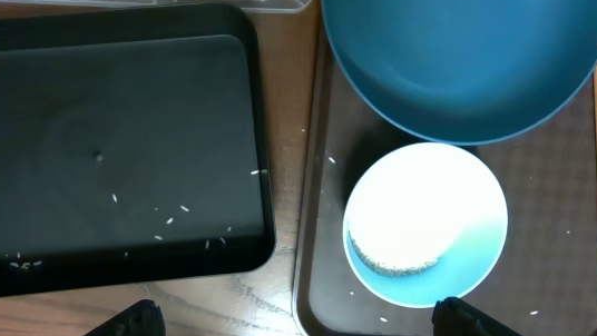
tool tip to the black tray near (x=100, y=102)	258 mm
